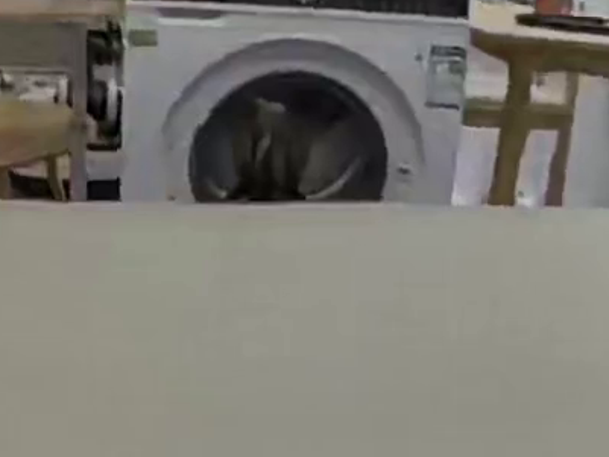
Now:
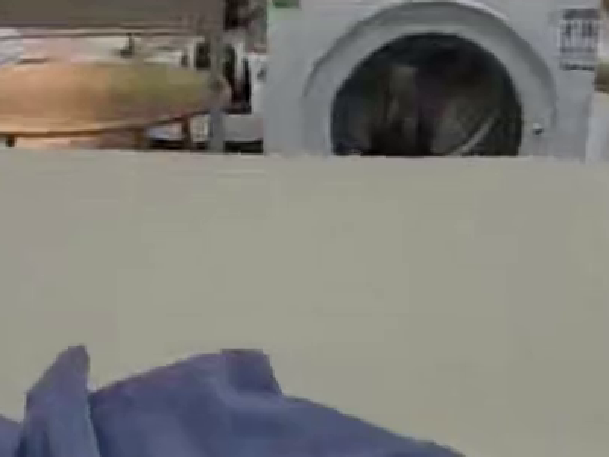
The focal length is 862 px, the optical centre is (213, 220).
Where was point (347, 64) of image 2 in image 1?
[206, 103]
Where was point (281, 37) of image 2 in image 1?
[138, 75]
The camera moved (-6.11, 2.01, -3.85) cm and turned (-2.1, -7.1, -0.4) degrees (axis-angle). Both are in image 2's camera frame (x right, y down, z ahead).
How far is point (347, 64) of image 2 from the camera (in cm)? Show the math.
In image 1: (206, 103)
Lens distortion: small
Without the rotation = (206, 103) rotated by (2.1, 7.1, 0.4) degrees = (314, 70)
Parallax in x = 314 - 347 = -33 px
Pixels from centre = 314 - 213 = 101 px
Depth = (focal length * move right - pixels from centre * move ahead) / parallax = (862 * (-6.11) - 101 * (-3.85)) / (-33) = (-5266.82 - (-388.85)) / (-33) = -4877.97 / (-33) = 147.8 cm
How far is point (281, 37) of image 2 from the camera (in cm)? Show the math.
In image 1: (138, 75)
Lens distortion: small
Without the rotation = (138, 75) rotated by (2.1, 7.1, 0.4) degrees = (246, 43)
Parallax in x = 246 - 281 = -35 px
Pixels from centre = 246 - 213 = 33 px
Depth = (focal length * move right - pixels from centre * move ahead) / parallax = (862 * (-6.11) - 33 * (-3.85)) / (-35) = (-5266.82 - (-127.05)) / (-35) = -5139.77 / (-35) = 146.9 cm
